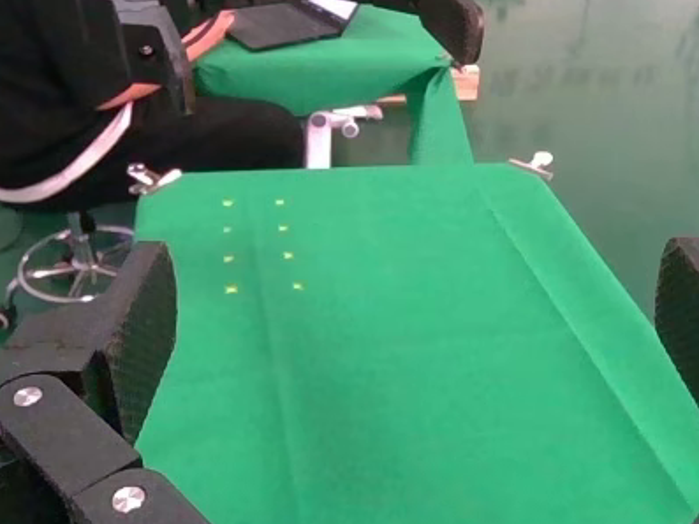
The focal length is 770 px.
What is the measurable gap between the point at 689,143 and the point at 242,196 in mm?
2046

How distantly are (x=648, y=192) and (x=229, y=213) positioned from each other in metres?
1.735

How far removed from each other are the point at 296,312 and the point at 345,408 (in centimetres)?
14.7

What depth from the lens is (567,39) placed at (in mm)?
3285

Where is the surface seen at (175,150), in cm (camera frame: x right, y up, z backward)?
(-32.6, 21.1, -143.9)

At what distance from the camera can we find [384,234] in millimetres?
923

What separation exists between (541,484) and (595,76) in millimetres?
2649

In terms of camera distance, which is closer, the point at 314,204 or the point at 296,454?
the point at 296,454

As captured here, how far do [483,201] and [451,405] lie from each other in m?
0.353

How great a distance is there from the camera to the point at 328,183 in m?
1.020

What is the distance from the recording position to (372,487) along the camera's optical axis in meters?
0.631

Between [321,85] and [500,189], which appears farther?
[321,85]

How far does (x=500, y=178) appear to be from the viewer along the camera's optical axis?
102.1 cm

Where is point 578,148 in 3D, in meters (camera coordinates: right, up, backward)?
(0.768, 0.382, -2.538)

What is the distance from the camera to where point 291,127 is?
1.528 metres

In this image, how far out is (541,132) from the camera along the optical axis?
8.631ft

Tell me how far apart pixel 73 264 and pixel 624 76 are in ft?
7.318

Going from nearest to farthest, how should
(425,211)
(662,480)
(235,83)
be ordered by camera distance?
(662,480) → (425,211) → (235,83)

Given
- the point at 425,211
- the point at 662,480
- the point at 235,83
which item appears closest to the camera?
the point at 662,480

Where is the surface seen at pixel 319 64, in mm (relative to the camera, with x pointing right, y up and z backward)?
(-61, 410, -1570)

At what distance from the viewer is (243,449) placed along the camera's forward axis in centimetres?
66.2

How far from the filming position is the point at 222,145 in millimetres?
1471

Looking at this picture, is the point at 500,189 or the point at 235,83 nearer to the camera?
the point at 500,189
